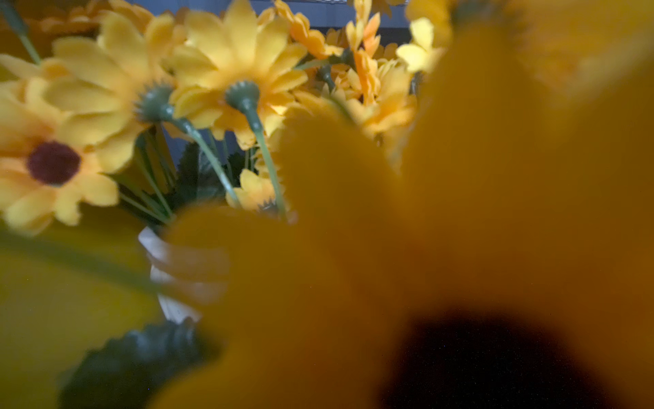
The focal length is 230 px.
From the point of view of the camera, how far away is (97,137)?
3.01 inches

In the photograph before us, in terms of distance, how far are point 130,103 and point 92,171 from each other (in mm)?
25

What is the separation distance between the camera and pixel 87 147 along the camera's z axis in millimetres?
76

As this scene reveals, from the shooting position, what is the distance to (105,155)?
0.256 feet

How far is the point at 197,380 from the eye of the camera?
0.196 feet

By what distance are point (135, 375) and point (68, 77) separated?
8.6cm

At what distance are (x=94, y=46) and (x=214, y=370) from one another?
100 mm

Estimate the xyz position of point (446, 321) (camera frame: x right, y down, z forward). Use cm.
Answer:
(3.6, 3.3, 6.9)

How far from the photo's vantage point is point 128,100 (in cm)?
7.9

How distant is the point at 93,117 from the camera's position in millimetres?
76

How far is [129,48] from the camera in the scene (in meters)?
0.076

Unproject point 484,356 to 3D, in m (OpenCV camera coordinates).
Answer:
(0.046, 0.041, 0.066)

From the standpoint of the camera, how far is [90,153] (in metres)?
0.076

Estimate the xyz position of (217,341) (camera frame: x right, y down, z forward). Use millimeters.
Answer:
(-31, 37, 66)

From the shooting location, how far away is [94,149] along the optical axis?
7.6cm
